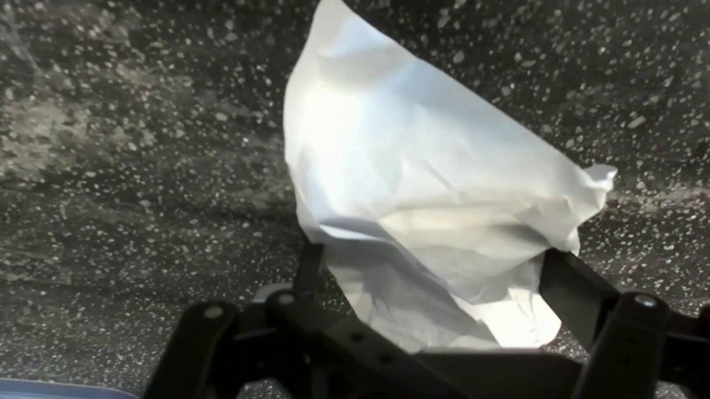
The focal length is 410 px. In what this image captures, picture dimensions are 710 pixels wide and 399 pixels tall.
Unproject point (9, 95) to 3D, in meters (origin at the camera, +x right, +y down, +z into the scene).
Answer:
(-0.124, -0.038, 0.145)

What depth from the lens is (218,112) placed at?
0.15 m

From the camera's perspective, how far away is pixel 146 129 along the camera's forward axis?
0.15 m

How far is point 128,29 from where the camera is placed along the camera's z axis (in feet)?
0.43

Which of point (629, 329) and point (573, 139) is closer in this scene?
point (629, 329)

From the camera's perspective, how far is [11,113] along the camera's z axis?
14.9cm

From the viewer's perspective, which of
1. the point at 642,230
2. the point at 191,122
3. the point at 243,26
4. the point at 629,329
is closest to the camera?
the point at 629,329

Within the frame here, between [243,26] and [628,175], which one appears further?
[628,175]

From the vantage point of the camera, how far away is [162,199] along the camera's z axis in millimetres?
171

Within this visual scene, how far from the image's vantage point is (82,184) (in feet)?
0.55

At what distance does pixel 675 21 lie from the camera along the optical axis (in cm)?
12.4

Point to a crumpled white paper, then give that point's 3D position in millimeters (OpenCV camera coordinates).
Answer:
(411, 154), at (19, -17, 143)

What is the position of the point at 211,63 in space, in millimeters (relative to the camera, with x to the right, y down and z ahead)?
(-49, -46, 136)

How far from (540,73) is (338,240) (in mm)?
92

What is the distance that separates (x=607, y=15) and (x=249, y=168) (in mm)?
131

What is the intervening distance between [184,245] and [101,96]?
72 mm

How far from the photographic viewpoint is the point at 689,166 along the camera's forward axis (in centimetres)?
15.3

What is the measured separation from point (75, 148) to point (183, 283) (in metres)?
0.08
